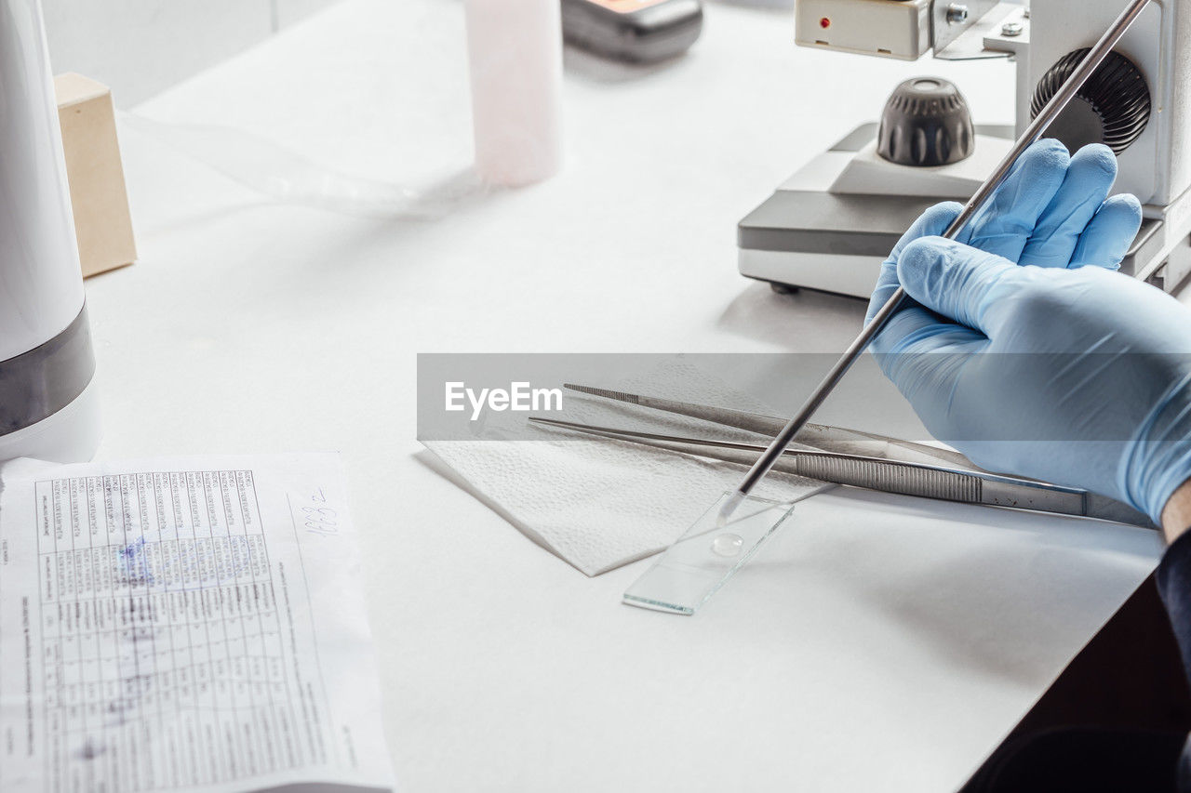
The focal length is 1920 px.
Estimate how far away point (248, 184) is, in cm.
93.2
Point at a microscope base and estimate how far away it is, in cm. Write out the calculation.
Location: (873, 228)
Opposite edges: (741, 224), (1187, 245)
Apparent span = sqrt((1187 - 741)^2 + (245 - 224)^2) = 446 px
Physical span: about 19.0 cm
Distance from the camera = focal length * physical span / apparent span = 1920 * 19.0 / 446 = 81.8 cm
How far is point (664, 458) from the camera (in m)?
0.73
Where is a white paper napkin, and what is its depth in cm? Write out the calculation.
Location: (608, 475)
Opposite edges: (472, 486), (815, 482)
Apparent span = sqrt((815 - 472)^2 + (486 - 482)^2) = 343 px
Physical span: about 12.8 cm
Distance from the camera = focal length * physical span / apparent span = 1920 * 12.8 / 343 = 71.7 cm
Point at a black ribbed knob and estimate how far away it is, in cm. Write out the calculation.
Location: (1097, 102)
Opposite edges: (1033, 99), (1149, 109)
Apparent span = sqrt((1149 - 1033)^2 + (109 - 99)^2) = 116 px
Physical span: about 4.7 cm
Distance from the camera = focal length * physical span / apparent span = 1920 * 4.7 / 116 = 77.8 cm
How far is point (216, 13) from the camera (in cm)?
109.4
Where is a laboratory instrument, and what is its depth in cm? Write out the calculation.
Location: (859, 460)
Opposite edges: (535, 416), (1149, 522)
Apparent span = sqrt((1149 - 535)^2 + (522 - 416)^2) = 623 px
Physical span: about 22.8 cm
Distance from the camera = focal length * physical span / apparent span = 1920 * 22.8 / 623 = 70.3 cm
